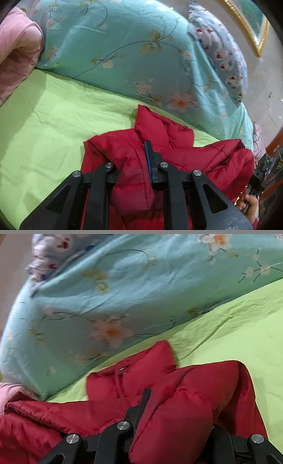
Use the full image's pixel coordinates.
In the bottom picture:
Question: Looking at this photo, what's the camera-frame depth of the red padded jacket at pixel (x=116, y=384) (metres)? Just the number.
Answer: 0.38

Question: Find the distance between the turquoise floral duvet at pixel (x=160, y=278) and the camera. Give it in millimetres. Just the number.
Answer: 317

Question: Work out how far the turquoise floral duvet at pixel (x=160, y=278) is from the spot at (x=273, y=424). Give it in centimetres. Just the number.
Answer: 33

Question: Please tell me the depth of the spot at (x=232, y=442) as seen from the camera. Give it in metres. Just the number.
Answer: 0.07

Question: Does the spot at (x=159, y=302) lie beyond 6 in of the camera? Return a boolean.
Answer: true

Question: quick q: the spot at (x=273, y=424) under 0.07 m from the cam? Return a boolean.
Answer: false

